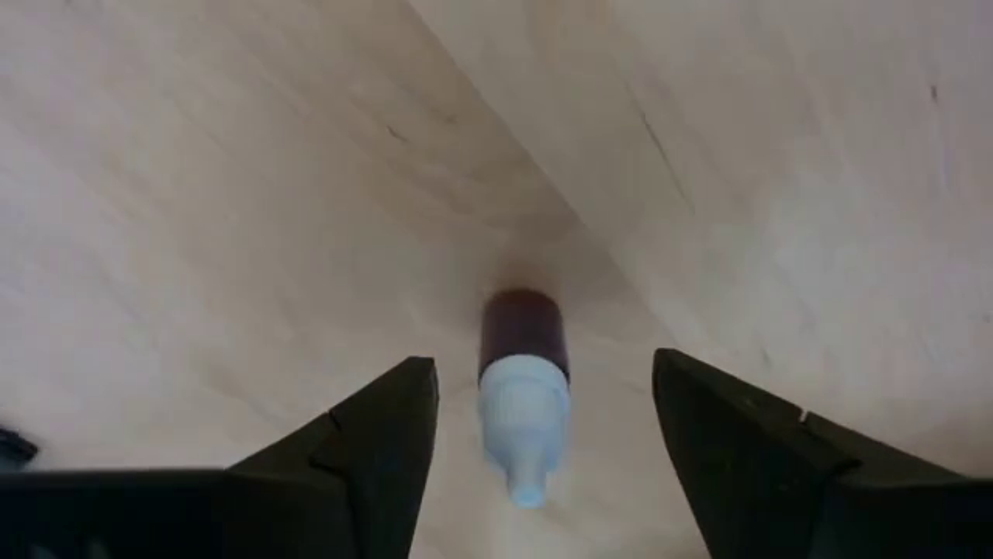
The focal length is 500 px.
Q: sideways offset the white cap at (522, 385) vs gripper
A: left 0.6 cm
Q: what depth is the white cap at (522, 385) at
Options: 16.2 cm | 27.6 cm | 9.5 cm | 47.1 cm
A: 9.5 cm
